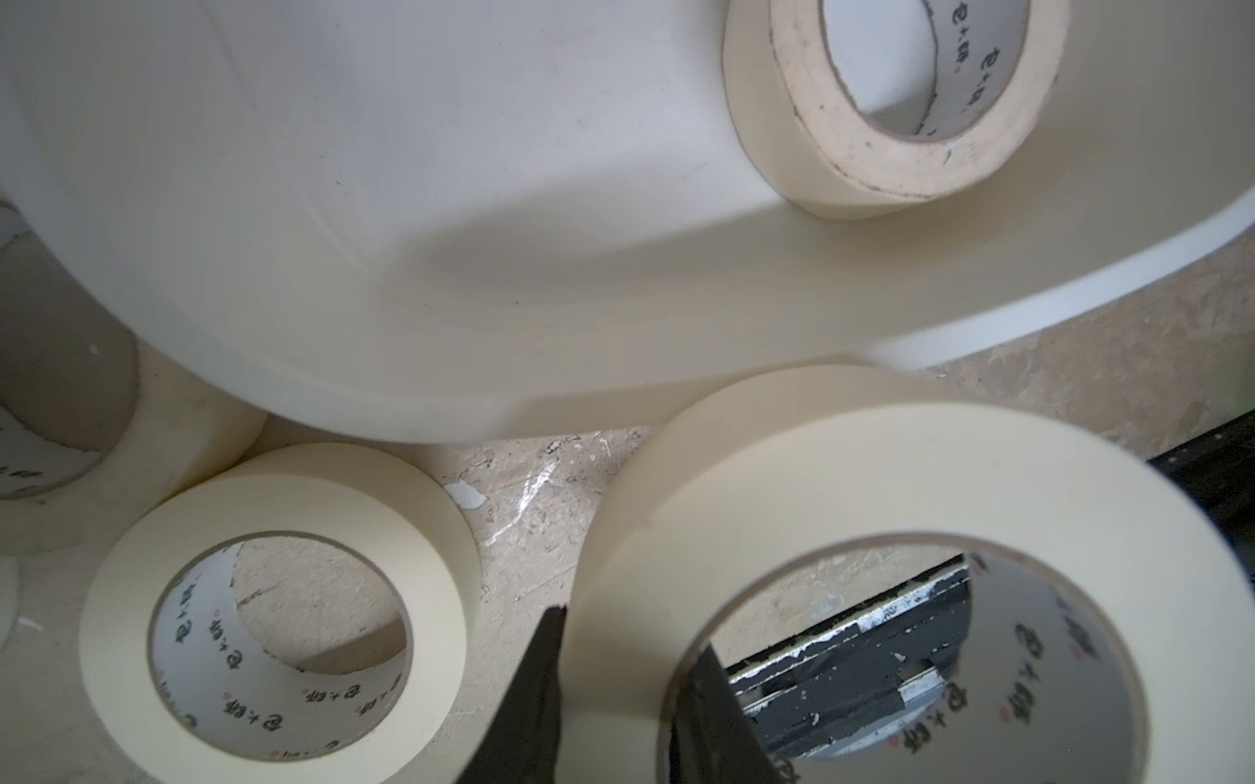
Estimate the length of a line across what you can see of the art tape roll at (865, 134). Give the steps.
True size ~ 10.9 cm
Edges: (730, 109), (1041, 109)
Size in the image = 1041 - 730 = 311 px
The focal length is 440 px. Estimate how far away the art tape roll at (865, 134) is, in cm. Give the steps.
Distance from the camera = focal length * true size / size in the image = 440 * 10.9 / 311 = 15.4 cm
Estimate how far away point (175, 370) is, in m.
0.129
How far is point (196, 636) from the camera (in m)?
0.157
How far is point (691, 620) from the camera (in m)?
0.067
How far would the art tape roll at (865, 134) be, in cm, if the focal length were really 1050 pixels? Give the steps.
Distance from the camera = focal length * true size / size in the image = 1050 * 10.9 / 311 = 36.8 cm
